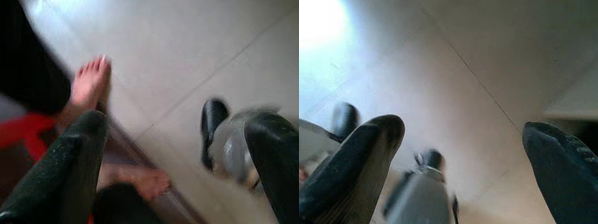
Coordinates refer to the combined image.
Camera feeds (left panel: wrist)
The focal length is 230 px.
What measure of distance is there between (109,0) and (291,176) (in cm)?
69.6

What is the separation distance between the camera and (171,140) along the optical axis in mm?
648

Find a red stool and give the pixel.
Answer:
(14, 134)

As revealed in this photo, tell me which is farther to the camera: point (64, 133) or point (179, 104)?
point (179, 104)

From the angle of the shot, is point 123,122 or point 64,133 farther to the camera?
point 123,122

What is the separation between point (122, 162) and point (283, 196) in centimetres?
62.5

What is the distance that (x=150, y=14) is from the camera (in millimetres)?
639

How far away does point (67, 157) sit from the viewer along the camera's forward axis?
65 mm

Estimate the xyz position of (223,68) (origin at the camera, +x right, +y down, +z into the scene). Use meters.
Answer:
(0.206, -0.122, 0.620)

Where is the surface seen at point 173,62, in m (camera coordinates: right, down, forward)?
(0.068, -0.139, 0.638)

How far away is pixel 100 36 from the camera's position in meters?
0.66

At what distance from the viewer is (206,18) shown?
620 mm

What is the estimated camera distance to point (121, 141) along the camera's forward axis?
66.9cm

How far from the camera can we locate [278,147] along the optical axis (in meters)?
0.07

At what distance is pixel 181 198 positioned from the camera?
64.9 centimetres

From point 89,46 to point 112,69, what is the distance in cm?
9.4

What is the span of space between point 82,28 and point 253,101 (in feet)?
1.73
